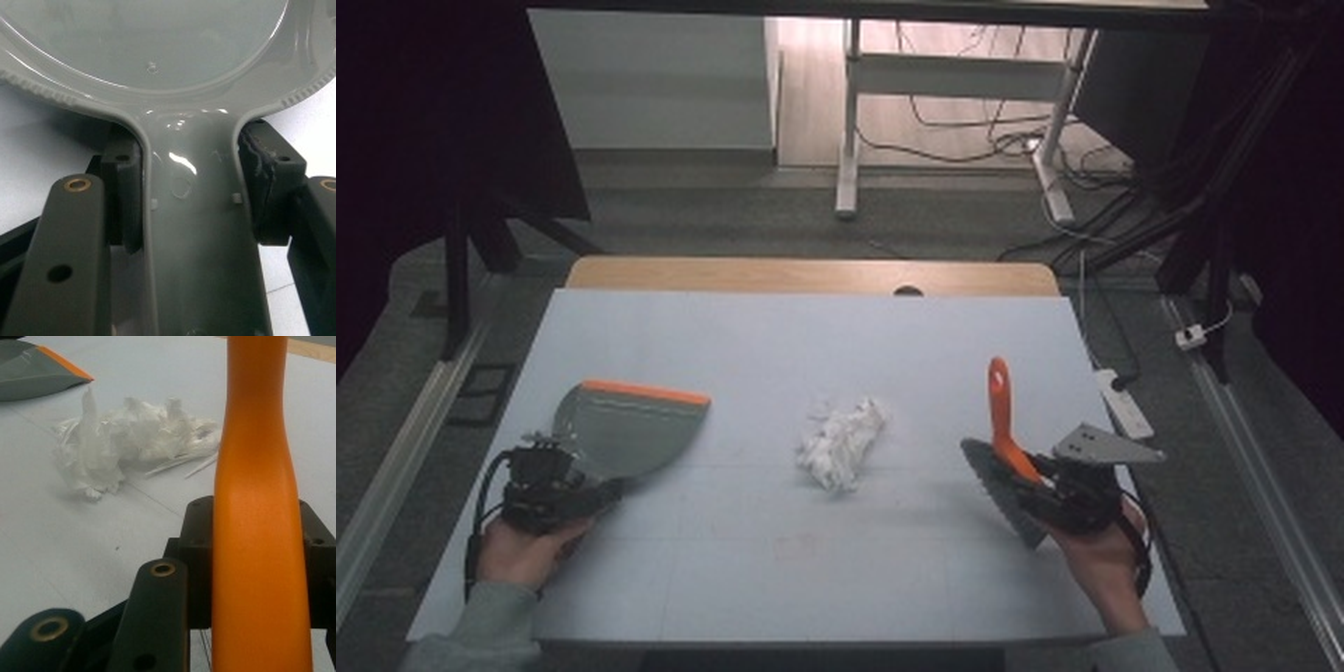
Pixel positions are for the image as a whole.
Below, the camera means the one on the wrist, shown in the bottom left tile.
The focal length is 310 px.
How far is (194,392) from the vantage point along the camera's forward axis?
36.0 centimetres

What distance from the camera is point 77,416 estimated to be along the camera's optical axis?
0.36 metres

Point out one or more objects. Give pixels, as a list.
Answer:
- orange brush handle (256, 468)

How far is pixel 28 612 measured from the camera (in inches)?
7.96

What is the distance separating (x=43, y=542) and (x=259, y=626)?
20.8cm

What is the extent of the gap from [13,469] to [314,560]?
0.30 metres

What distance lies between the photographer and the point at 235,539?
73 mm

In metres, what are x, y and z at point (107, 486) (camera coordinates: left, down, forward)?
(0.048, -0.014, 0.260)

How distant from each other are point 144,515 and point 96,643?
17.3 cm

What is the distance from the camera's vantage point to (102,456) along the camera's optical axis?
239 millimetres

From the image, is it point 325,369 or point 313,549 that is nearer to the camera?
point 313,549

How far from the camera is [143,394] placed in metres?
0.38

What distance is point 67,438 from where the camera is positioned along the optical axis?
9.08 inches

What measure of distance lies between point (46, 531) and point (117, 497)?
0.186 ft

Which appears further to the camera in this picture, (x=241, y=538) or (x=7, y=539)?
(x=7, y=539)

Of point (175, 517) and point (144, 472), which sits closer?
point (175, 517)

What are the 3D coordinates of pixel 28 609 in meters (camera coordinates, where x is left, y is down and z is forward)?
(0.084, 0.065, 0.204)

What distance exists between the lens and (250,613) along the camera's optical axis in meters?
0.06
